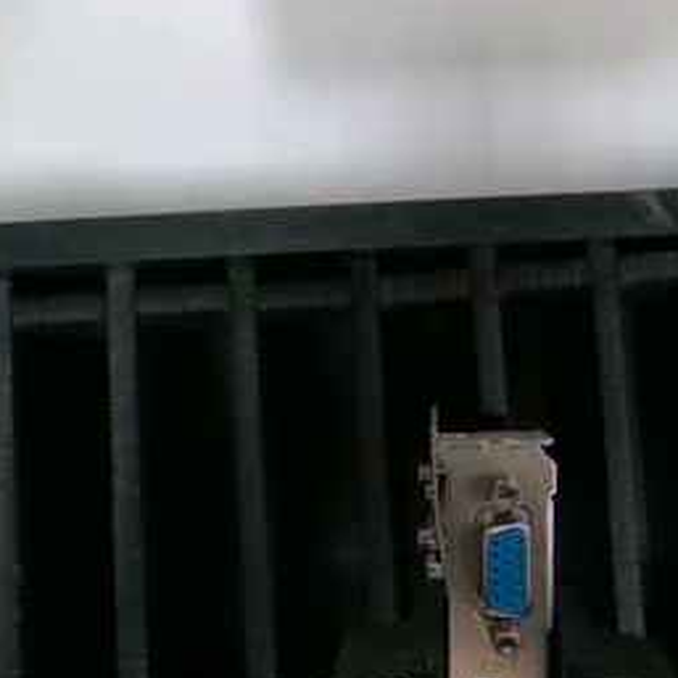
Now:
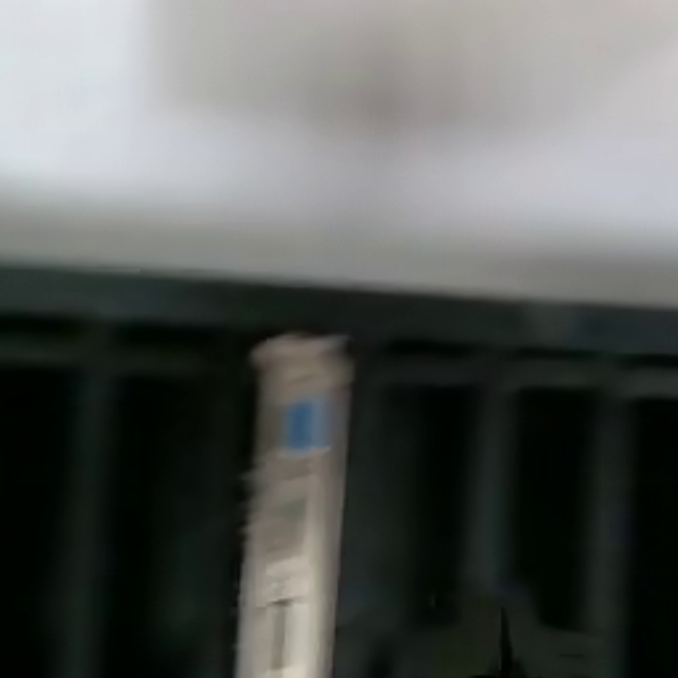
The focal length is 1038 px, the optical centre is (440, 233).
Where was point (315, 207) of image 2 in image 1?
[426, 161]
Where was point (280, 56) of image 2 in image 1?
[378, 26]
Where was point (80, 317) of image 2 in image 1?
[221, 255]
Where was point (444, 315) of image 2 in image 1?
[551, 216]
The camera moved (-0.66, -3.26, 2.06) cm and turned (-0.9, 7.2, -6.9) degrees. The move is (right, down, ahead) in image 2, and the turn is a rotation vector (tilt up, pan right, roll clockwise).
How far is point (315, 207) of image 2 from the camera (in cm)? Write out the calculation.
In image 1: (426, 161)
Lens distortion: small
Corrected for the turn = (426, 161) rotated by (0.9, -7.2, 6.9) degrees = (305, 135)
Parallax in y = 135 - 207 = -72 px
Pixels from centre = 135 - 233 = -98 px
Depth = (focal length · move down - pixels from centre · move ahead) / parallax = (1038 · (-3.26) - (-98) · 2.06) / (-72) = (-3383.88 - (-201.88)) / (-72) = -3182 / (-72) = 44.2 cm
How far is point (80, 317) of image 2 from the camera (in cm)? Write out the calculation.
In image 1: (221, 255)
Lens distortion: small
Corrected for the turn = (221, 255) rotated by (0.9, -7.2, 6.9) degrees = (80, 204)
Parallax in y = 204 - 317 = -113 px
Pixels from centre = 204 - 233 = -29 px
Depth = (focal length · move down - pixels from centre · move ahead) / parallax = (1038 · (-3.26) - (-29) · 2.06) / (-113) = (-3383.88 - (-59.74)) / (-113) = -3324.14 / (-113) = 29.4 cm
